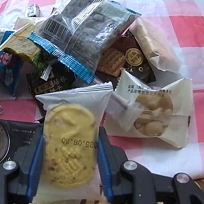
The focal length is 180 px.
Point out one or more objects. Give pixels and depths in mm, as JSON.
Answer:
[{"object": "yellow biscuit", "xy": [68, 146], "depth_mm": 106}]

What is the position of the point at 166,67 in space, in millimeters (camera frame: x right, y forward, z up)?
(62, 159, 31)

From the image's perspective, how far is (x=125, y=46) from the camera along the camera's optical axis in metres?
0.176

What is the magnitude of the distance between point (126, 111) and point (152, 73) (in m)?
0.055

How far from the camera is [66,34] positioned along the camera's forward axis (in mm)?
156

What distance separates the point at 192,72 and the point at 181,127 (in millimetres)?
68

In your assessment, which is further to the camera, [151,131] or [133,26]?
[133,26]

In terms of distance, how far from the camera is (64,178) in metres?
0.102

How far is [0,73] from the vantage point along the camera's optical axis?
0.185 metres

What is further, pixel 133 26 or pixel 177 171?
pixel 133 26

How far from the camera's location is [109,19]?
0.525ft

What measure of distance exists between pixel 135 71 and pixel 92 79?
1.75 inches

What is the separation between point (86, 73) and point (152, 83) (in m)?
0.072

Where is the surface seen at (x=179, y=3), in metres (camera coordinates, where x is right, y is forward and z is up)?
(0.123, 0.221, 0.142)

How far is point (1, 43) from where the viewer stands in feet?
0.606

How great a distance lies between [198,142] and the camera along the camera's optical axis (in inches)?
6.10

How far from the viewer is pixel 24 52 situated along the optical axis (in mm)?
157

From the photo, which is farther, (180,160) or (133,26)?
(133,26)
